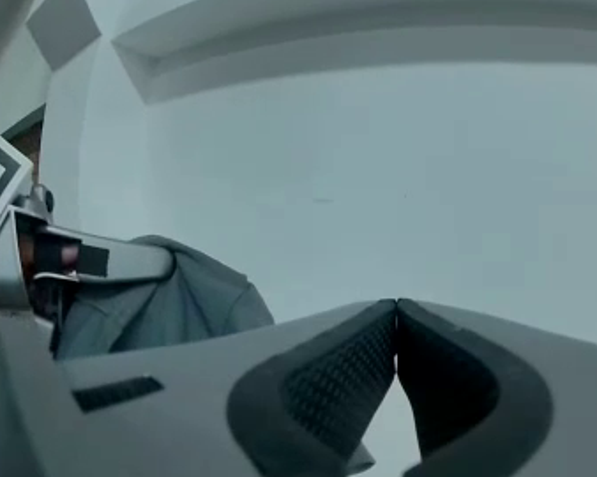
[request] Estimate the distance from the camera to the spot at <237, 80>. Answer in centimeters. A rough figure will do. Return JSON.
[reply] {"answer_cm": 61}
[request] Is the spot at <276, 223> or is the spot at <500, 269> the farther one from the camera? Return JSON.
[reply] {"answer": "spot at <276, 223>"}
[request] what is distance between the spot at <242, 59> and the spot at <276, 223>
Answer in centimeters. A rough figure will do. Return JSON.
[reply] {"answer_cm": 41}
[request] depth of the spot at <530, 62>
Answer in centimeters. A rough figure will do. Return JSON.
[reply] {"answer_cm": 32}
